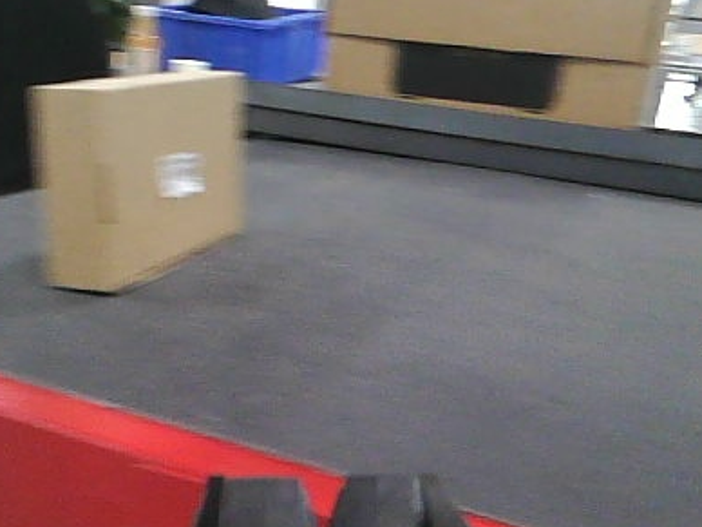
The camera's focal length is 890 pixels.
1. Tell me how far into the scene point <143, 486> sits, measured from the camera.
0.430 metres
2. Report the point-to-point distance between point <398, 397> and point <585, 509>.
0.136 metres
3. Can you tell me which is farther away, point <616, 517> or point <637, 419>?
point <637, 419>
